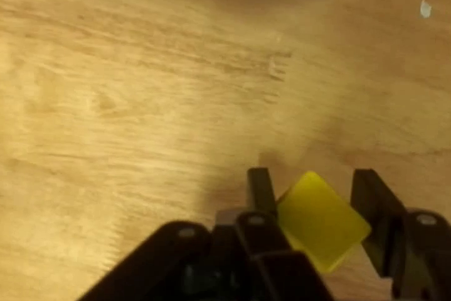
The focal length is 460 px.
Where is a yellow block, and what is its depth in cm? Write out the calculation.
Pixel: (323, 223)
Endpoints: (288, 190), (350, 253)
Size in the image = sqrt((350 - 288)**2 + (253 - 190)**2) = 88 px
Physical size ~ 2.9 cm
Distance = focal length * physical size / size in the image = 460 * 2.9 / 88 = 15.2 cm
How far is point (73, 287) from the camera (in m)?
0.218
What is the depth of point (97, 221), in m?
0.212
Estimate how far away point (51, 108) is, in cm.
20.6
